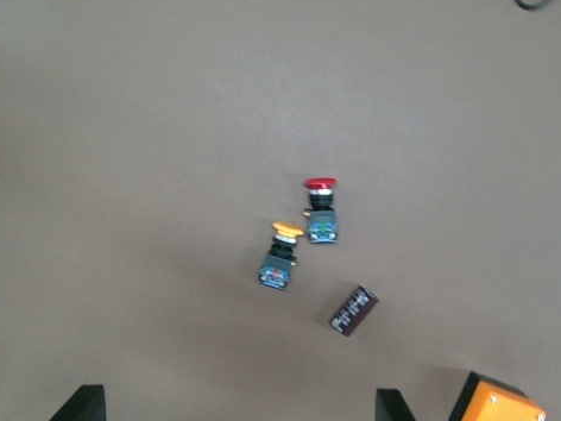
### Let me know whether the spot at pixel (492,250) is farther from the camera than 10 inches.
Yep.

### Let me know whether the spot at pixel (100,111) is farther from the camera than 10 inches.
Yep.

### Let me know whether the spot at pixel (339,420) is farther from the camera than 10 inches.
Yep.

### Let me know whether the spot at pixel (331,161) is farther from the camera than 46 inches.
Nope.

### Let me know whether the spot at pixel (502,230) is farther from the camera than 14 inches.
Yep.

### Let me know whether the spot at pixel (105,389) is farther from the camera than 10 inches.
Yep.

